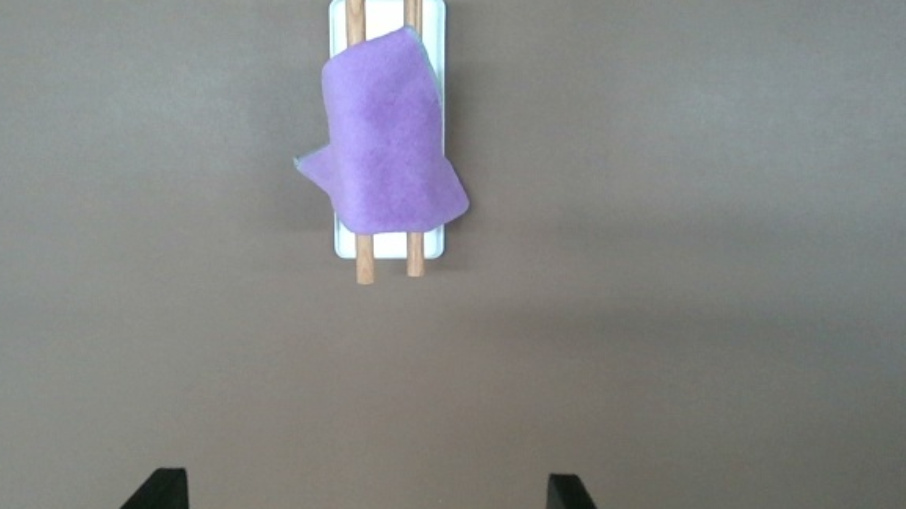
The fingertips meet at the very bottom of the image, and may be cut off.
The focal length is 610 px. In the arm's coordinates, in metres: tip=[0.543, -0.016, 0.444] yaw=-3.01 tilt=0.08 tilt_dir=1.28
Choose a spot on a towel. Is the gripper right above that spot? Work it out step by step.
Towel: pixel (385, 137)
Going straight down, the gripper lands at: (412, 268)
Gap right in the picture ≈ -0.015 m
Gap up in the picture ≈ 0.118 m
Picture right, in the arm's axes = (cos(yaw), sin(yaw)) = (cos(-3.01), sin(-3.01)) = (-0.991, -0.131)
Picture up, in the arm's axes = (-sin(yaw), cos(yaw)) = (0.131, -0.991)
Move = gap right · picture right + gap up · picture up = -0.015 · (-0.991, -0.131) + 0.118 · (0.131, -0.991) = (0.030, -0.115) m
Goal = tip + move = (0.543, -0.016) + (0.030, -0.115) = (0.573, -0.131) m
Length of the move = √(0.030² + (-0.115)²) = 0.119 m
Lined up (within 0.02 m)? 0.119 ≥ 0.02, so no
